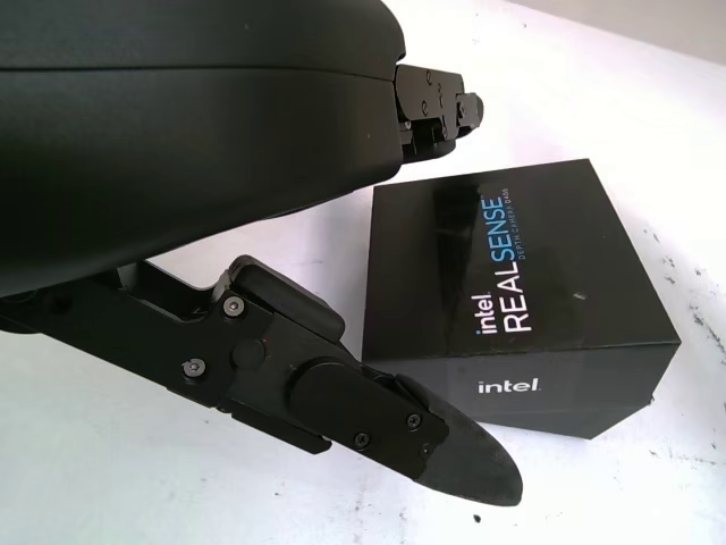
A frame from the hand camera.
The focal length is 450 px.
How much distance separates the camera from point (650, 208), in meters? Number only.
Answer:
0.358
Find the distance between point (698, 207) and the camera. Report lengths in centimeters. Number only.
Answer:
37.3
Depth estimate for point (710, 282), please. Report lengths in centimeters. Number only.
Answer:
31.7
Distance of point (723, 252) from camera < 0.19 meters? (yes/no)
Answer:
No.
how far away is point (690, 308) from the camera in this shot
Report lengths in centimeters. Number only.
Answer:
29.4
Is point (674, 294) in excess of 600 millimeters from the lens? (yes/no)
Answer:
No.
